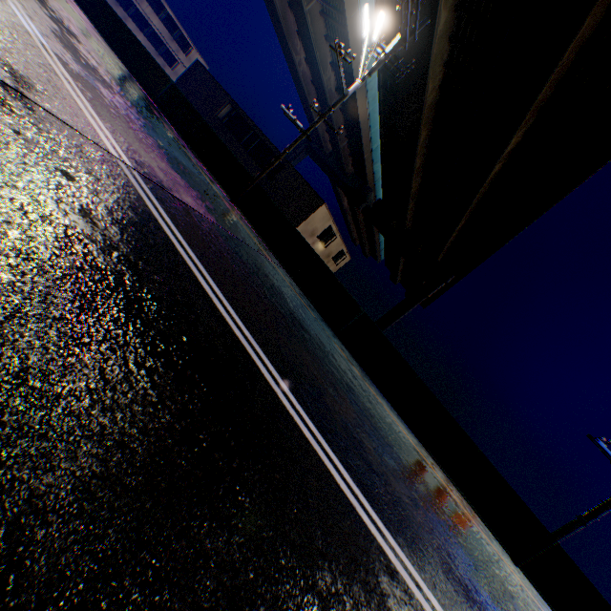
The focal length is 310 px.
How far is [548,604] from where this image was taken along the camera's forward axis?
342 inches

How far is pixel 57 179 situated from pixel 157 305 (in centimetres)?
147

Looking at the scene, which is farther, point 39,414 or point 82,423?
point 82,423

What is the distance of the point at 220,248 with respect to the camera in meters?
5.82

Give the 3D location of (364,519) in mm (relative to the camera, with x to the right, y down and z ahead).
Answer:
(594, 2168, 3090)

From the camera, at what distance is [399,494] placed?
15.0ft

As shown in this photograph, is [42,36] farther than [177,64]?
No

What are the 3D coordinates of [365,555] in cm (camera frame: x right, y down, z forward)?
(52, 217, 265)

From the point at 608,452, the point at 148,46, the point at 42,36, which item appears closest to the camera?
the point at 42,36

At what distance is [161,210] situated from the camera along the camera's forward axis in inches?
178

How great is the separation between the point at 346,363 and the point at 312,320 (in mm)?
1570

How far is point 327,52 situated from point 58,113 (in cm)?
3242

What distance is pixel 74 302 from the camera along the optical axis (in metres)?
1.91

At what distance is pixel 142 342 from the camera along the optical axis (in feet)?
7.13

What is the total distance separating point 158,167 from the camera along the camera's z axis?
20.3 feet

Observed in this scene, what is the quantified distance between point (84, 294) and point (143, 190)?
3.07 meters

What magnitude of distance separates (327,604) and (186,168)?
10.1 metres

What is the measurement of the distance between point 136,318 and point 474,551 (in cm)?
756

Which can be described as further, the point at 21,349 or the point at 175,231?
the point at 175,231

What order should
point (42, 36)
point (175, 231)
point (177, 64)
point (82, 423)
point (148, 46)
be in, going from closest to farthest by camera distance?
point (82, 423) → point (175, 231) → point (42, 36) → point (148, 46) → point (177, 64)

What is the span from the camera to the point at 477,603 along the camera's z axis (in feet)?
13.5

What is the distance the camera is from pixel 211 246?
5.41 m

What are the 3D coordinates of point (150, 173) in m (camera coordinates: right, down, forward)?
(-2.75, -2.35, 5.42)
